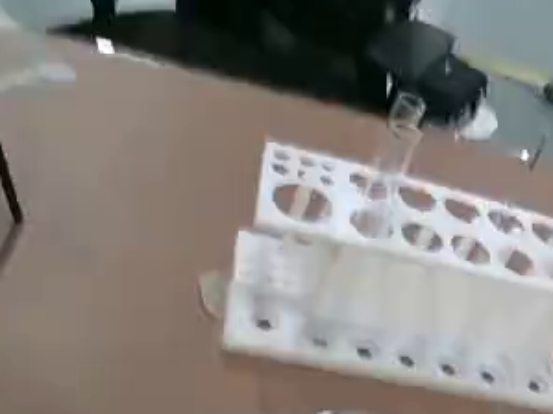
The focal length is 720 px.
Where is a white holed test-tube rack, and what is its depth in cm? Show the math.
Location: (417, 302)
Edges: (418, 384), (457, 189)
Span in pixels = √((457 − 418)² + (384 − 189)²) = 199 px
True span ≈ 11.9 cm
Depth = focal length × true span ÷ span in pixels = 720 × 11.9 ÷ 199 = 43.1 cm
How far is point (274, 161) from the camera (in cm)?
38.1
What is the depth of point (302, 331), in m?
0.425
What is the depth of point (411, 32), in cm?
104.6
